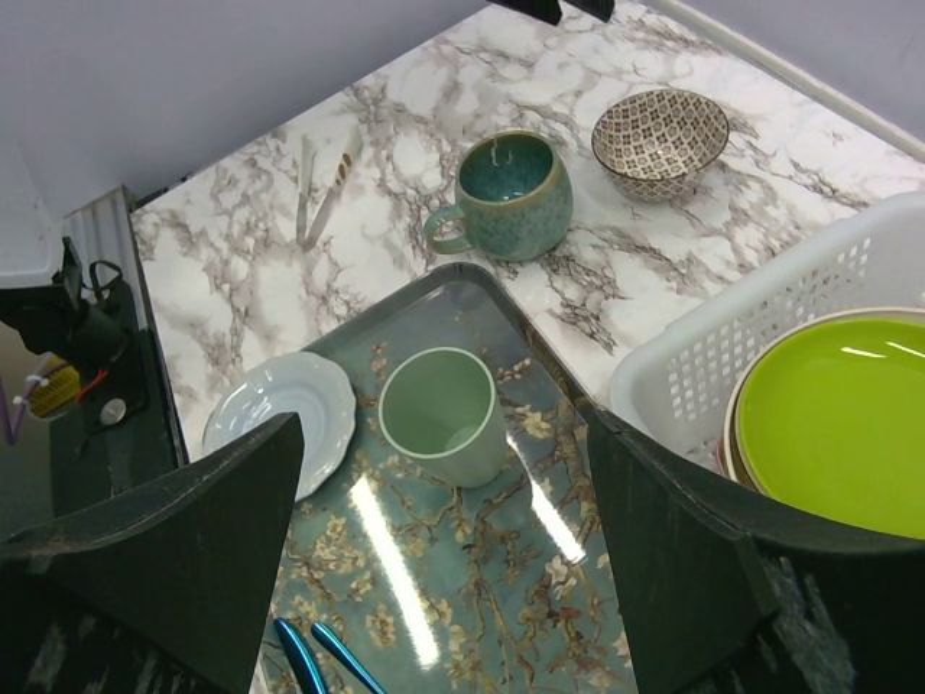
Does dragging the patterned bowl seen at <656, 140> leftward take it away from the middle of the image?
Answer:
No.
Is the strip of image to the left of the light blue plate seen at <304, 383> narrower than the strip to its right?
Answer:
Yes.
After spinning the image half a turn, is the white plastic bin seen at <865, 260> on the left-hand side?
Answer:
Yes.
